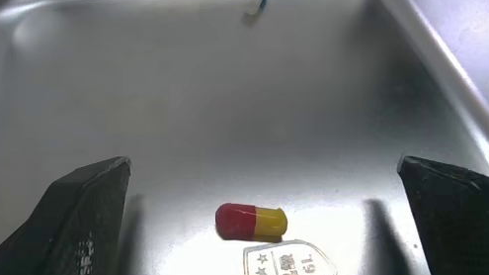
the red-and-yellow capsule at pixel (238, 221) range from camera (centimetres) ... 10.4
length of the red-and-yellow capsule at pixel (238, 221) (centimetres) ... 1.9
